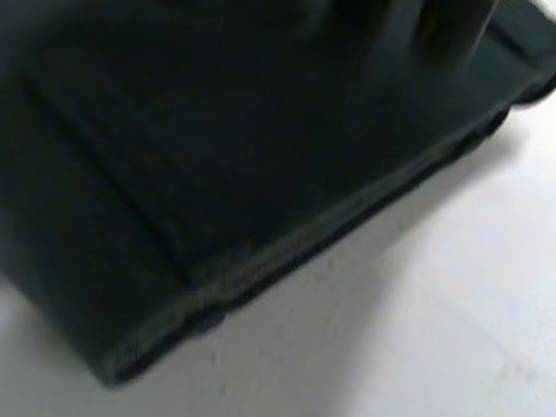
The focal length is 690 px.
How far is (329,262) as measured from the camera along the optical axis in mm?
319

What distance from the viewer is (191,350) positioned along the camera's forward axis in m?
0.273

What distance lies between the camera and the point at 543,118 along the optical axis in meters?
0.430

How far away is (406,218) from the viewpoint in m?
0.349

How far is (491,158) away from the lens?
1.293 ft
